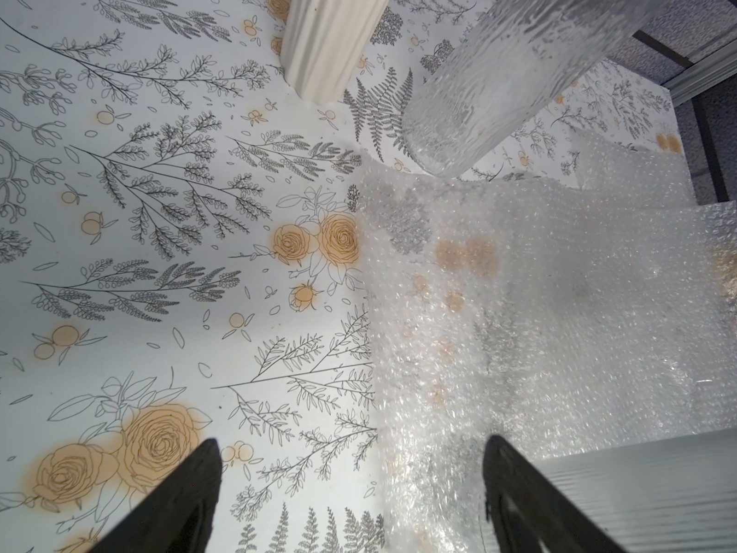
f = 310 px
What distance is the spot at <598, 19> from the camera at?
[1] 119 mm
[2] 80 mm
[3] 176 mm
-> 3
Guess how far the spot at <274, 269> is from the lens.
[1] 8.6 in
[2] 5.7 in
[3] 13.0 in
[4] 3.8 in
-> 1
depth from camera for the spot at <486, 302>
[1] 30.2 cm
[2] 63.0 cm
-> 1
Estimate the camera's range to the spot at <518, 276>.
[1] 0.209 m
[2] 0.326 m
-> 2
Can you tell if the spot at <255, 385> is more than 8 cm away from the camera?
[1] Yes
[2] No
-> 1
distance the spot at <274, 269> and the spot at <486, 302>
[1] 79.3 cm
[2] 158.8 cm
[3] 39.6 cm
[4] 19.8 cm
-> 4
